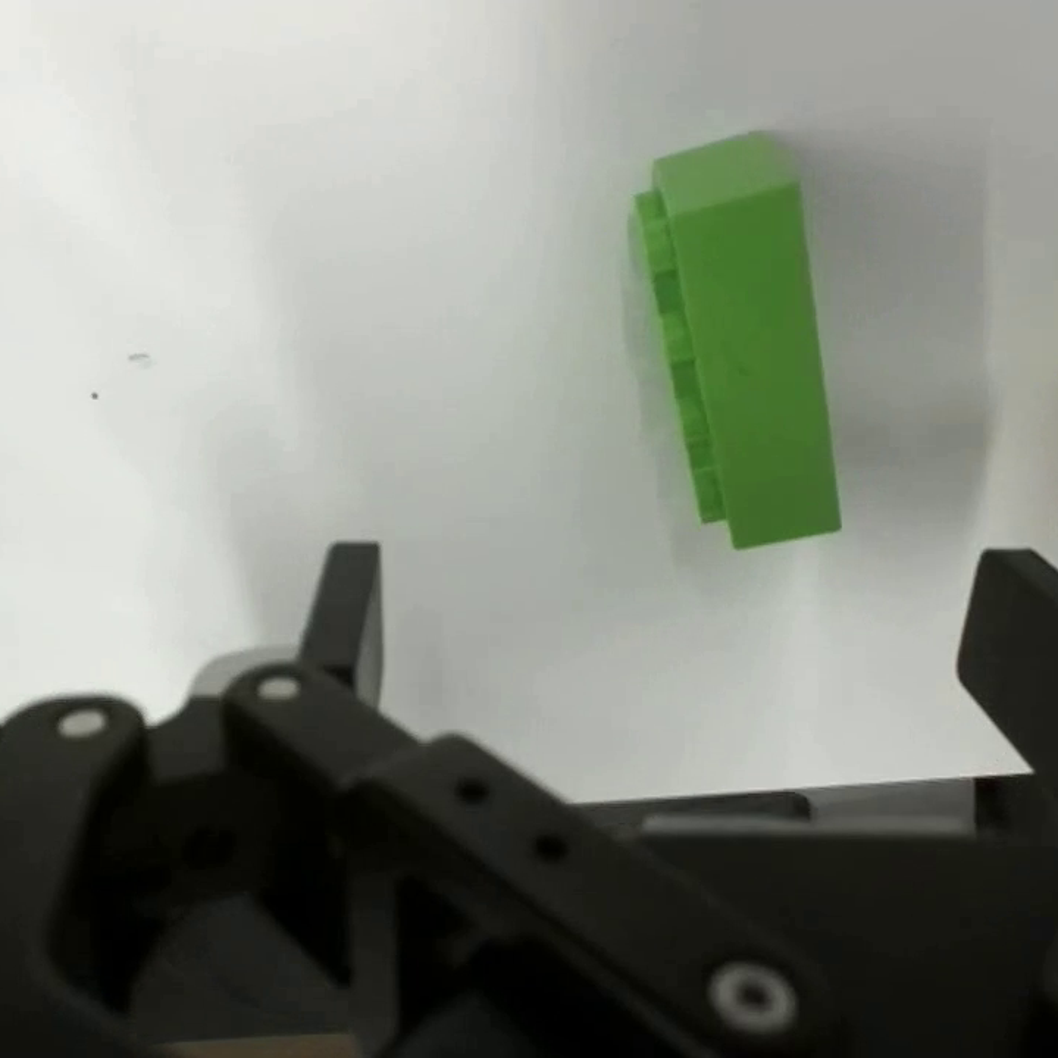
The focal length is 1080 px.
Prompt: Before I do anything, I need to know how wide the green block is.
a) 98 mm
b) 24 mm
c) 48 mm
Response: b

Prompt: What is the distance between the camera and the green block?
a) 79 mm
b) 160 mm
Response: b

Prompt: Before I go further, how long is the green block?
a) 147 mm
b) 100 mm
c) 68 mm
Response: c

